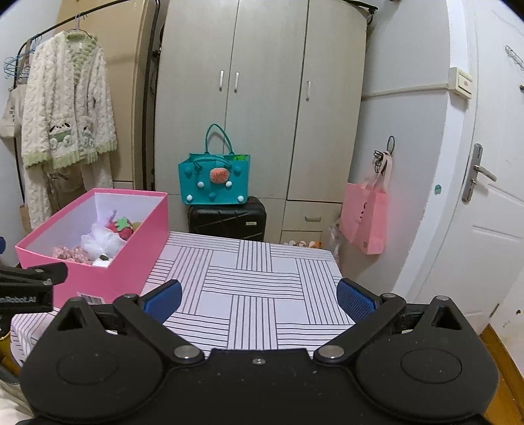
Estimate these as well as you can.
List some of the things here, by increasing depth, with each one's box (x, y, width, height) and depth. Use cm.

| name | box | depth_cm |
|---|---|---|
| pink box | [15, 189, 154, 119] | 32.1 |
| white plastic bag | [81, 224, 44, 36] | 36.5 |
| red strawberry plush toy | [107, 217, 26, 24] | 44.8 |
| white door | [226, 0, 82, 199] | 96.0 |
| pink tote bag | [340, 152, 53, 102] | 97.8 |
| white door | [155, 0, 83, 195] | 99.1 |
| teal felt handbag | [178, 124, 72, 81] | 100.9 |
| beige wardrobe | [155, 0, 211, 243] | 102.1 |
| black suitcase | [188, 196, 79, 46] | 108.8 |
| white door | [288, 0, 78, 202] | 110.5 |
| white plastic bag | [322, 218, 22, 49] | 131.6 |

